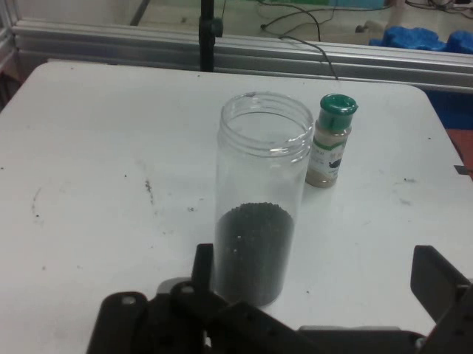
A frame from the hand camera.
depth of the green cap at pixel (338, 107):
45.1cm
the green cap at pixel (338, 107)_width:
3.1cm
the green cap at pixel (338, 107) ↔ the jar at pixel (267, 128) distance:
15.9cm
